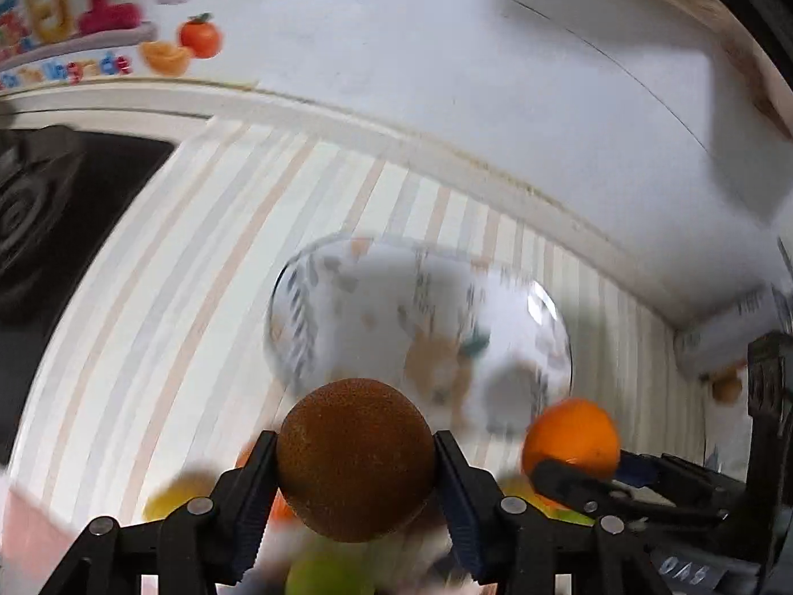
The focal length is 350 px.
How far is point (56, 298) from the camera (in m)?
0.25
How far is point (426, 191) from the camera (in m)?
0.36
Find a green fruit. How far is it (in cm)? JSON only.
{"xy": [327, 587], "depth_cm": 19.0}
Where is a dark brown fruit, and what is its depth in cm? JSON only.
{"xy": [356, 446], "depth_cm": 9.8}
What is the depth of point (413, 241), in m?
0.33
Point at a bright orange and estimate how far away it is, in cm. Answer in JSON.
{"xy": [574, 430], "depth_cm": 13.9}
